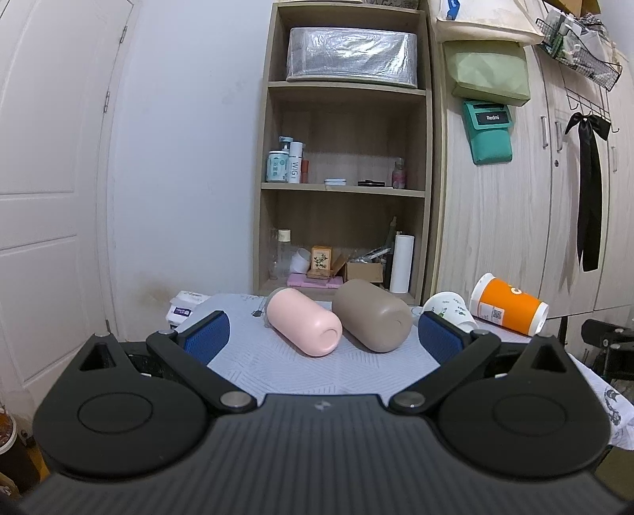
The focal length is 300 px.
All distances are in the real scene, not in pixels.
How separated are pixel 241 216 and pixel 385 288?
2.079 ft

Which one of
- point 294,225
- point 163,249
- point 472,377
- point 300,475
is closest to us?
point 300,475

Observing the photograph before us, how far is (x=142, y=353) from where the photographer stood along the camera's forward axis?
7.9cm

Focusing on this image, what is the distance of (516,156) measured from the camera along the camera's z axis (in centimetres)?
68.9

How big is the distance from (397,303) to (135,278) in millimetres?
1328

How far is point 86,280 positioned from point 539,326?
1571mm

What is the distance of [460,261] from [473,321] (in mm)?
433

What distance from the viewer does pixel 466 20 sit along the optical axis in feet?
1.700

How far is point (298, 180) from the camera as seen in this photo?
2.790 ft

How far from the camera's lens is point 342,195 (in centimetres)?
107.1

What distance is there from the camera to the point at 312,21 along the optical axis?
0.795 metres

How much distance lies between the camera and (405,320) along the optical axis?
0.356 meters

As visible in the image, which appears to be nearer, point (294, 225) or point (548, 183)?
point (548, 183)

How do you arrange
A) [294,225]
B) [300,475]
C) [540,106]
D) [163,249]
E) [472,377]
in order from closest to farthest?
[300,475] → [472,377] → [540,106] → [294,225] → [163,249]

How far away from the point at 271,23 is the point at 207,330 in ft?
3.116

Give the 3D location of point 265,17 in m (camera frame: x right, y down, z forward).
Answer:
(-0.257, -1.037, 1.043)

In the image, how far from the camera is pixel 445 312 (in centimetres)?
37.6

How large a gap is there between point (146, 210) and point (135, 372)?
1358mm

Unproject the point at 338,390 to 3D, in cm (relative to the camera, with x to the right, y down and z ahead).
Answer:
(1.7, 15.1, 27.7)

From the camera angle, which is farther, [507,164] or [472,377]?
[507,164]

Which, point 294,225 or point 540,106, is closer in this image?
point 540,106

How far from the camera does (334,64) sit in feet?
2.383

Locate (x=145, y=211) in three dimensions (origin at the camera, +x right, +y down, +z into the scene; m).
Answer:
(-0.808, -0.149, 1.178)
